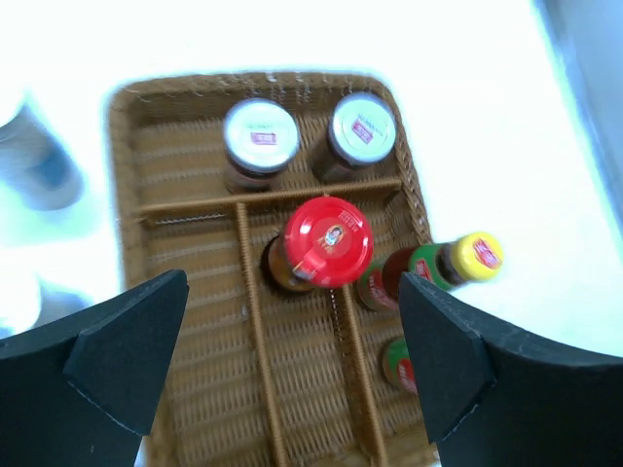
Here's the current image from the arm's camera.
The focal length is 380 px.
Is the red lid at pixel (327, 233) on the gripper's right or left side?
Right

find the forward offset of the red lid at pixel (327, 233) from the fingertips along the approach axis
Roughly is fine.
9 centimetres

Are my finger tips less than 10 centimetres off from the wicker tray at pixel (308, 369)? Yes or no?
No

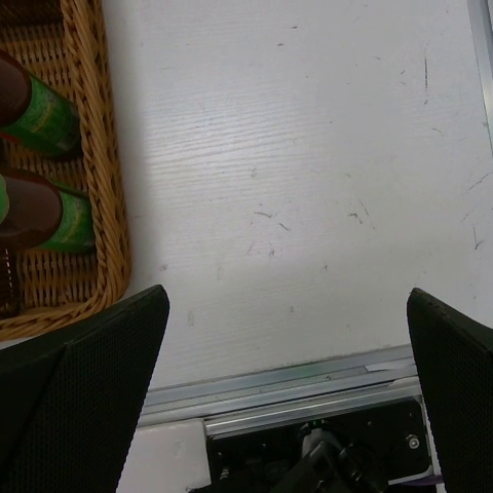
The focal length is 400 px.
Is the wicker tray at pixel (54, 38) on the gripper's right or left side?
Left

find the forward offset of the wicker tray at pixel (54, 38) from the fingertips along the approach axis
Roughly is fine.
29 centimetres

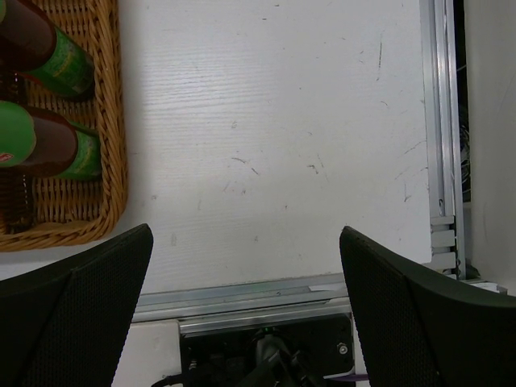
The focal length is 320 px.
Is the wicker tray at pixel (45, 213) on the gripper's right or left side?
Left

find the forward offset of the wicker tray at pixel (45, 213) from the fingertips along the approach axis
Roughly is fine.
11 centimetres

